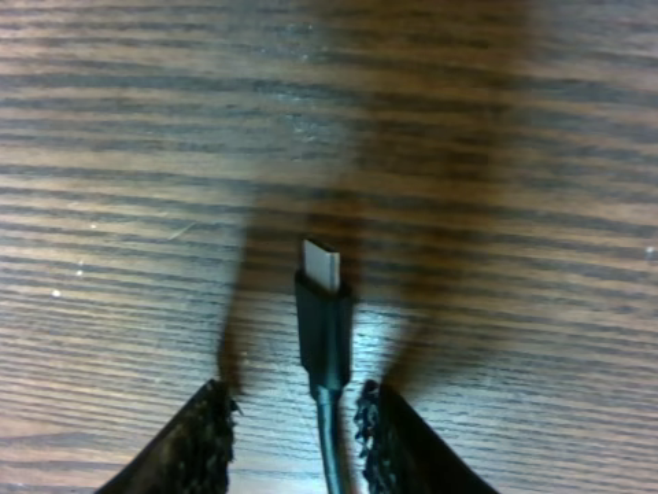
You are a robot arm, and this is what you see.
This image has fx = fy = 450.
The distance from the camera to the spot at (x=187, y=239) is 0.082 m.
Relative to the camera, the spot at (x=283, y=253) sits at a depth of 0.081 m.
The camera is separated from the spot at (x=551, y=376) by 0.089 m.
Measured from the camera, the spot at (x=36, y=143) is 0.075 m away.
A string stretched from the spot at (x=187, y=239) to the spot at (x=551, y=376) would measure 0.076 m.
